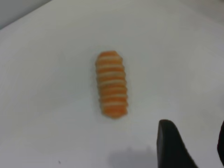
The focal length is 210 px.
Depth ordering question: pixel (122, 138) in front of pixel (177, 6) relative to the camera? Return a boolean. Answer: true
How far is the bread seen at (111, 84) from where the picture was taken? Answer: 44.4 cm.
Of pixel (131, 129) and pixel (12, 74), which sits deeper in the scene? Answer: It's pixel (12, 74).
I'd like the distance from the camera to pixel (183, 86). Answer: I'd estimate 47.2 cm.
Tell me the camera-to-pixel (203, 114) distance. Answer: Looks like 44.9 cm.
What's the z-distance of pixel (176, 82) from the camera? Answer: About 47.6 cm.
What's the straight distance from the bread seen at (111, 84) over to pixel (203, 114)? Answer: About 20.1 cm, straight-line.
